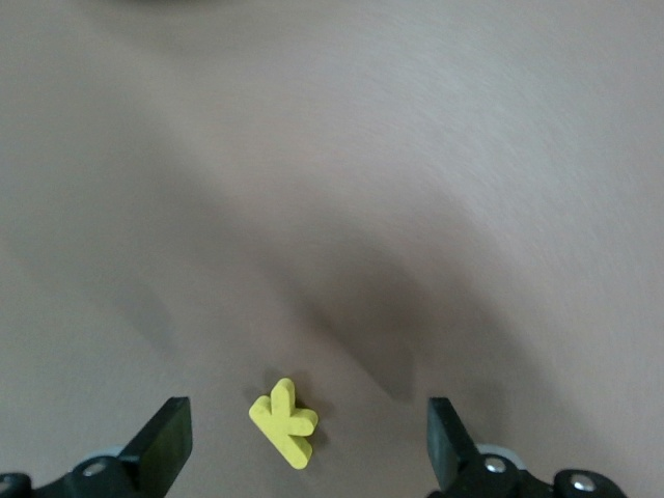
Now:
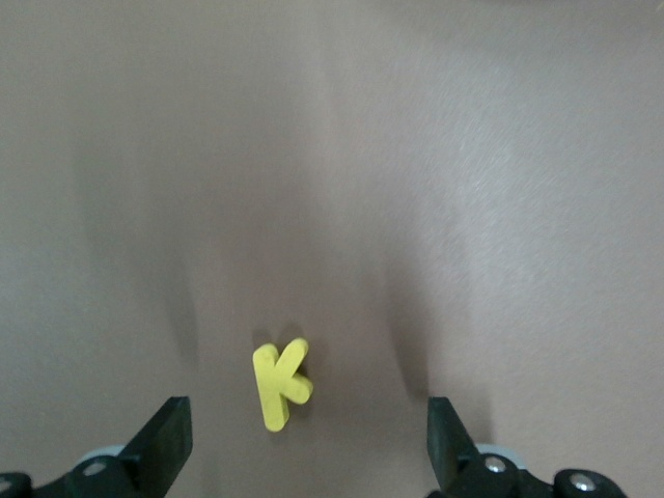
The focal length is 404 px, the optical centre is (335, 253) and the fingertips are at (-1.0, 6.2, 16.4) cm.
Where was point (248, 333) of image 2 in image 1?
[239, 396]
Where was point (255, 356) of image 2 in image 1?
[251, 413]
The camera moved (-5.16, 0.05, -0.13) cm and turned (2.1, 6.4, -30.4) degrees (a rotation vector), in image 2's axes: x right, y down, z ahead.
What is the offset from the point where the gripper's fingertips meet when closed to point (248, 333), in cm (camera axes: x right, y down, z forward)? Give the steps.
Same point in image 1: (239, 396)
Lens distortion: small
Corrected for the turn = (239, 396) rotated by (-2.1, -6.4, 30.4) degrees = (123, 334)
Shift in x = 123 - 248 = -125 px
Pixels from centre = 123 - 335 = -212 px
Depth = (focal length × move right - pixels from centre × move ahead) / shift = (404 × (-5.16) - (-212) × (-0.13)) / (-125) = (-2084.64 - 27.56) / (-125) = -2112.2 / (-125) = 16.9 cm
Right of the camera = (x - centre x) × depth / focal length = (248 - 335) × 16.9 / 404 = -3.6 cm
Down from the camera = (y - centre y) × depth / focal length = (333 - 253) × 16.9 / 404 = 3.3 cm
Offset = (right, down, depth) - fingertips = (-3.6, 3.3, 16.9) - (-1.0, 6.2, 16.4) = (-2.6, -2.9, 0.5) cm
Between the fingers? no
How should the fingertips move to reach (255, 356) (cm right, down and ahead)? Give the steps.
Same point in image 1: (251, 413)
Lens distortion: small
Corrected for the turn = (251, 413) rotated by (-2.1, -6.4, 30.4) degrees = (125, 356)
Shift in x = 125 - 255 = -130 px
Pixels from centre = 125 - 335 = -210 px
Depth = (focal length × move right - pixels from centre × move ahead) / shift = (404 × (-5.16) - (-210) × (-0.13)) / (-130) = (-2084.64 - 27.3) / (-130) = -2111.94 / (-130) = 16.2 cm
Right of the camera = (x - centre x) × depth / focal length = (255 - 335) × 16.2 / 404 = -3.2 cm
Down from the camera = (y - centre y) × depth / focal length = (356 - 253) × 16.2 / 404 = 4.1 cm
Offset = (right, down, depth) - fingertips = (-3.2, 4.1, 16.2) - (-1.0, 6.2, 16.4) = (-2.2, -2.1, -0.2) cm
Between the fingers? no
